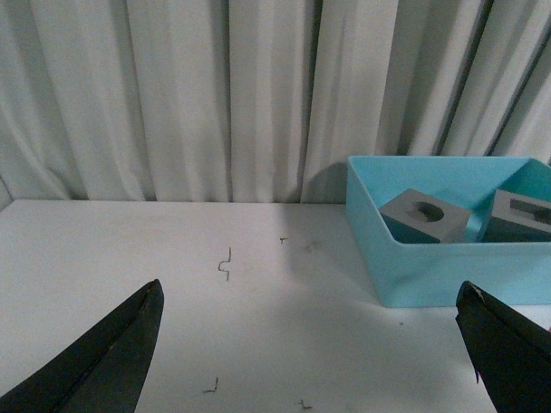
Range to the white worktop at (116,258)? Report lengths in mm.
I'd say 509 mm.

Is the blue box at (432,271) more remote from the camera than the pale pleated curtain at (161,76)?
no

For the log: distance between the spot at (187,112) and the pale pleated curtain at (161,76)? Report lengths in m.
The distance is about 0.061 m.

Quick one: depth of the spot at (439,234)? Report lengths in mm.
It's 428 mm away.

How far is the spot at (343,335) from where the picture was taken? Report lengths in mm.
404 mm or so.

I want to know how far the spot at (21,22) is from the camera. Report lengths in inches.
18.8 in.

